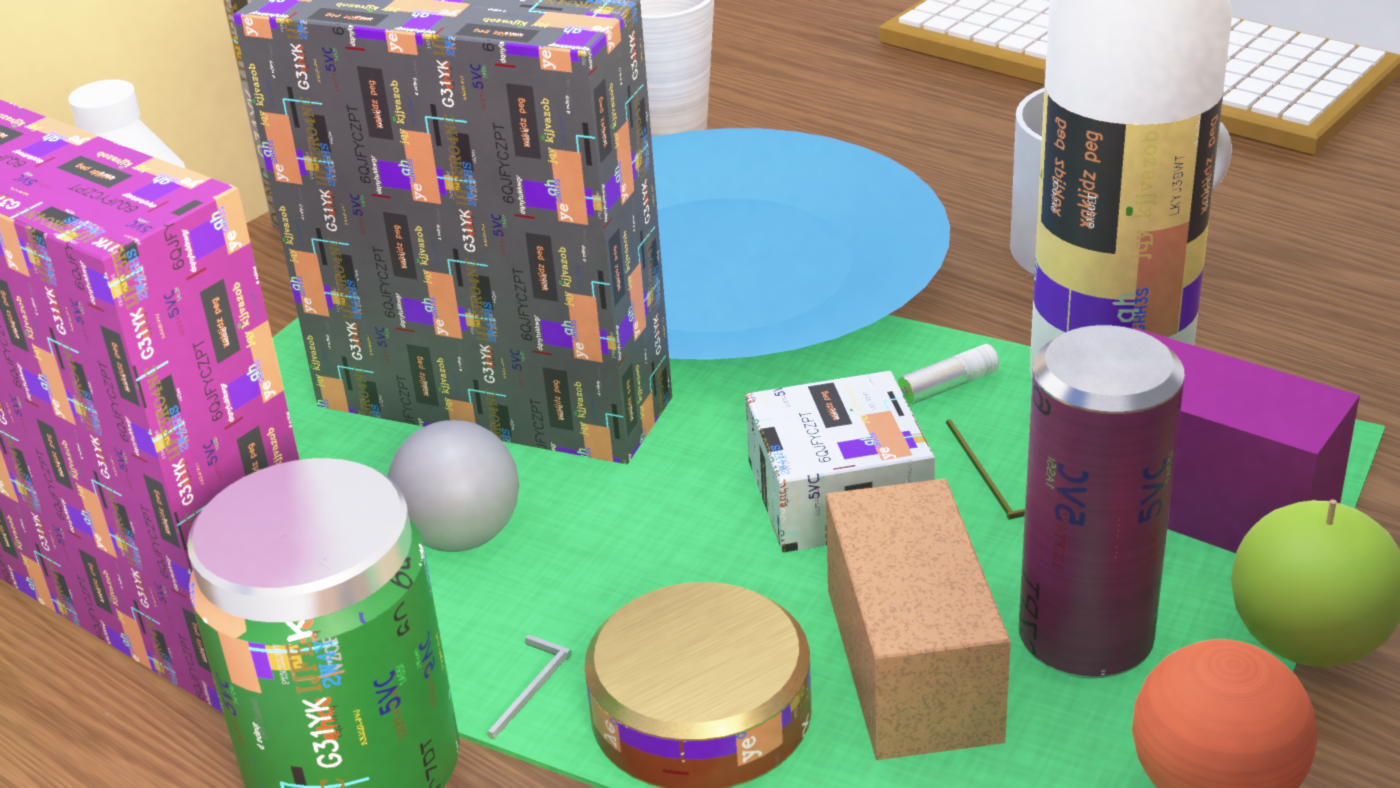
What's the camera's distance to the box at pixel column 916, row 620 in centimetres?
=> approximately 66.6 cm
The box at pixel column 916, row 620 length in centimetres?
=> approximately 10.9 cm
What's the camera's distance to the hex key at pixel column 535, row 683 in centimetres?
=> approximately 72.0 cm
